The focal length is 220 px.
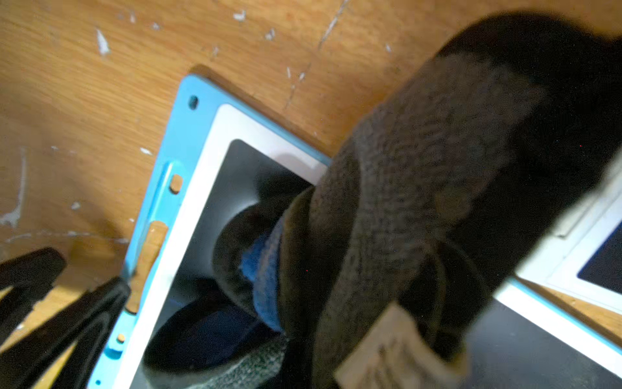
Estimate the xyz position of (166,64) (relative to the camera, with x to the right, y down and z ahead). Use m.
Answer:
(-0.056, -0.046, 0.083)

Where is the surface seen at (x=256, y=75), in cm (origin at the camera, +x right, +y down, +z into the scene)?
(-2.1, -4.1, 8.2)

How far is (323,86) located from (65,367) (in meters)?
0.145

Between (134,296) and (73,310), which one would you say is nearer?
(73,310)

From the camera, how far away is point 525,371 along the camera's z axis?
0.362ft

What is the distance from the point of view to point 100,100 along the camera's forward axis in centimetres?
8.8

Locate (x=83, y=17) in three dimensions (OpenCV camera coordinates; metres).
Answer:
(-0.085, -0.060, 0.080)

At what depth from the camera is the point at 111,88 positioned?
8.7 centimetres

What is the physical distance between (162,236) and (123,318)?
5.9 centimetres

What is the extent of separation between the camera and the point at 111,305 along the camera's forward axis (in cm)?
9.5

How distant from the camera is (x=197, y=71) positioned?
0.083 meters

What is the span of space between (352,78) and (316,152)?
0.092 ft

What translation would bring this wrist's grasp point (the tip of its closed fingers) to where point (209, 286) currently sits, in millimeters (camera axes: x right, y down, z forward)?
(-53, -7, 14)

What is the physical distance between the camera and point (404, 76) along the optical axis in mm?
78

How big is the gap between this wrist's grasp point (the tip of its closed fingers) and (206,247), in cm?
5.8

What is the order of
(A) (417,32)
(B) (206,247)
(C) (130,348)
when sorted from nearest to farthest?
1. (A) (417,32)
2. (B) (206,247)
3. (C) (130,348)

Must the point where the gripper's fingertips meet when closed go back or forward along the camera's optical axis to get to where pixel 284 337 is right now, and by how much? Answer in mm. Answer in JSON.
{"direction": "back", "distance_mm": 24}

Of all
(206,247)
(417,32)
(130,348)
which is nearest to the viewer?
(417,32)

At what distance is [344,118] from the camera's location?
0.275 feet

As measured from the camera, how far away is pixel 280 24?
7.7cm

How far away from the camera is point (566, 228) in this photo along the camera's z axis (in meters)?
0.088

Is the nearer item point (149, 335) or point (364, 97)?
point (364, 97)

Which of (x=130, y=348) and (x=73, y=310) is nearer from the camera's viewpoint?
(x=73, y=310)

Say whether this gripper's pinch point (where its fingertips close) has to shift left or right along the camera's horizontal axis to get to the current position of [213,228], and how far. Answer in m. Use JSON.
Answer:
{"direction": "left", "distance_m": 0.046}

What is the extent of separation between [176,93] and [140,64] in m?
0.016

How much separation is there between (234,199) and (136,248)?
0.060 m
